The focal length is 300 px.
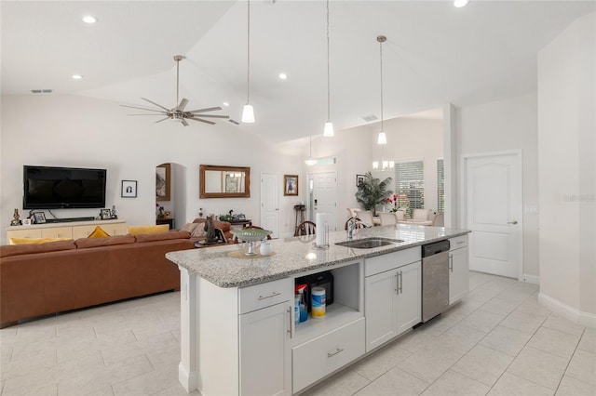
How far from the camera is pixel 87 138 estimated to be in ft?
20.5

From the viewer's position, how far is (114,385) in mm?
2145

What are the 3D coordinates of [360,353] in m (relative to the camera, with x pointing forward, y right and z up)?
(2.30, 0.49, -1.22)

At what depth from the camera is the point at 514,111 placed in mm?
4633

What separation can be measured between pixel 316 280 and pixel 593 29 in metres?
3.72

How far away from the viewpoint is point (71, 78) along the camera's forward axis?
16.0 ft

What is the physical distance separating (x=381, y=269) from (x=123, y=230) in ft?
19.5

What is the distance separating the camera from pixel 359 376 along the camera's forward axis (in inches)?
87.4

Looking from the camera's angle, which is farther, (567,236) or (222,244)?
(222,244)

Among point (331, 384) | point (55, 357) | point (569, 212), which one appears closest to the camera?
point (331, 384)

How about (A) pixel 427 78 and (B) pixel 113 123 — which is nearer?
(A) pixel 427 78

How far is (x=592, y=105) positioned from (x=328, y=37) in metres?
3.00

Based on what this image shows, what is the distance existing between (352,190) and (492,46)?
5.75 meters

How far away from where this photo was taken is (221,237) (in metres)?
4.70

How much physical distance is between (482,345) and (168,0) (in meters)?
4.57

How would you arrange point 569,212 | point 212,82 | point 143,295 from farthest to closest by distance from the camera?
point 212,82 > point 143,295 > point 569,212

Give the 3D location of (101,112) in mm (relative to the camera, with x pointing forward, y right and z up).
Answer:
(6402, -4273, 1869)

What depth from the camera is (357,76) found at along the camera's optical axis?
186 inches

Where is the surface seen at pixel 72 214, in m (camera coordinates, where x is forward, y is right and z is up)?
(6.14, -4.70, -0.34)

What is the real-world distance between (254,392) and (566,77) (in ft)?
14.1

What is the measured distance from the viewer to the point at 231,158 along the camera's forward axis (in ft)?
27.1

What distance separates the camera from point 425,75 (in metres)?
4.41

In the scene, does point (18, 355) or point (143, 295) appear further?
point (143, 295)
